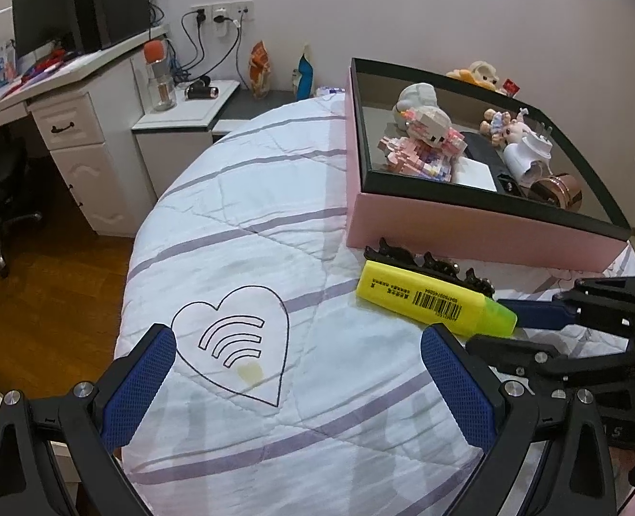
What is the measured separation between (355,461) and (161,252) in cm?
16.5

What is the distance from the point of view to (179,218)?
0.19m

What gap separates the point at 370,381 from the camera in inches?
5.46

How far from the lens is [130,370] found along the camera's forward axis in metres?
0.07

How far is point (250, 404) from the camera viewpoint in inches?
4.97

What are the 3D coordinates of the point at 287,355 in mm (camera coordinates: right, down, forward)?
(-15, 50, 143)

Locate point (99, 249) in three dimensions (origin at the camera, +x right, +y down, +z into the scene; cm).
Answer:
(-91.7, -2.3, 100.5)

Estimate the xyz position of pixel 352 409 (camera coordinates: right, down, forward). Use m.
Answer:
(0.018, 0.073, 0.129)

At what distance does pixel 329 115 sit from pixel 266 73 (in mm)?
834

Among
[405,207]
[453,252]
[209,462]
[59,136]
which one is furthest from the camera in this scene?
[59,136]

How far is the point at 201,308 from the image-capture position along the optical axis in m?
0.15

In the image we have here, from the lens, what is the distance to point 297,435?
0.12m

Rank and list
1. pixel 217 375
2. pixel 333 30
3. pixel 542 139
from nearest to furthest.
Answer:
pixel 217 375 < pixel 542 139 < pixel 333 30

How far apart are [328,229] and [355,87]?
13.3 centimetres

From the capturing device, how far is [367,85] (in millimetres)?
308

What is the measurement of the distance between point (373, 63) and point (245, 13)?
35.83 inches

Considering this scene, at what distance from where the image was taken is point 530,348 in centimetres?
11.6

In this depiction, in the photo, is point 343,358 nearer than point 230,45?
Yes

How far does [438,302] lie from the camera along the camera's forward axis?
0.15m

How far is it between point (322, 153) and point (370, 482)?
24.4cm

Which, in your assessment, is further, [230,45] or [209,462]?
[230,45]

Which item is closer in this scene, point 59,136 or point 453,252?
point 453,252

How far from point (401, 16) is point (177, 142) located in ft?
3.07
